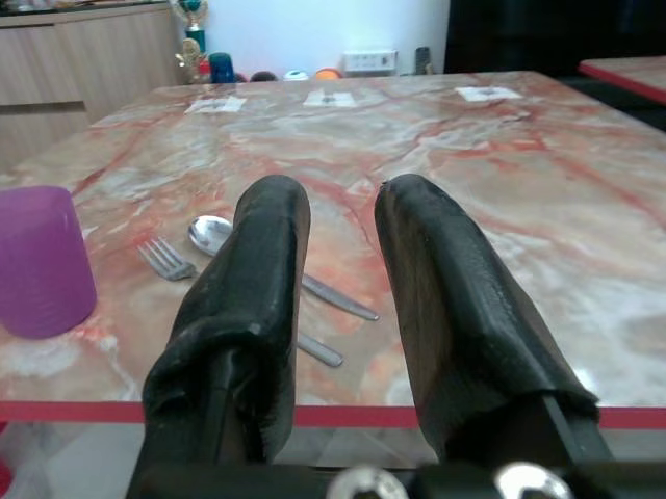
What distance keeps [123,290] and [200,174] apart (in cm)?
22.6

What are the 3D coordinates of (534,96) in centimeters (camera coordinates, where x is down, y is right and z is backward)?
(-26.6, 37.2, -75.8)

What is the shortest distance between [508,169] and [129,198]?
423 mm

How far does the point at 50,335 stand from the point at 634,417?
344 millimetres

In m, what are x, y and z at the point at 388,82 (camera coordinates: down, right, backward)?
(-0.348, 0.125, -0.909)

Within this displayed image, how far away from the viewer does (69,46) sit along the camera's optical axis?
2.859 feet

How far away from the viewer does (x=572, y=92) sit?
778mm

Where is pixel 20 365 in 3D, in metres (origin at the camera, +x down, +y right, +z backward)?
(0.076, -0.190, -0.252)

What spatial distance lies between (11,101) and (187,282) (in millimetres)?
933

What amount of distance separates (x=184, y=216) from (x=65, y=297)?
0.161m

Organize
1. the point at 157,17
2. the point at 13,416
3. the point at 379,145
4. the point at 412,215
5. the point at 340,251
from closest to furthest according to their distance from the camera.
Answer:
the point at 412,215 < the point at 13,416 < the point at 340,251 < the point at 379,145 < the point at 157,17

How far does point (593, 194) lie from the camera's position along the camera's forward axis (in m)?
0.409

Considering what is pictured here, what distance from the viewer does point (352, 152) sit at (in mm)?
538

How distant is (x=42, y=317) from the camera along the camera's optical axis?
259 mm

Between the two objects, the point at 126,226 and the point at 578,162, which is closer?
the point at 126,226

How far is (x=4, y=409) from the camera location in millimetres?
231

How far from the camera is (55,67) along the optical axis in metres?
0.886

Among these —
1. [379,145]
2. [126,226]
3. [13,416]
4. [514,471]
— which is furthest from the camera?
[379,145]

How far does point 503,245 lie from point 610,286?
8.0 centimetres

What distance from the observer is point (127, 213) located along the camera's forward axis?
0.422 meters

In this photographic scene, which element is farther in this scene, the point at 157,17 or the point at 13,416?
the point at 157,17

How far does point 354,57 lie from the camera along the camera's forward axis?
4.423ft
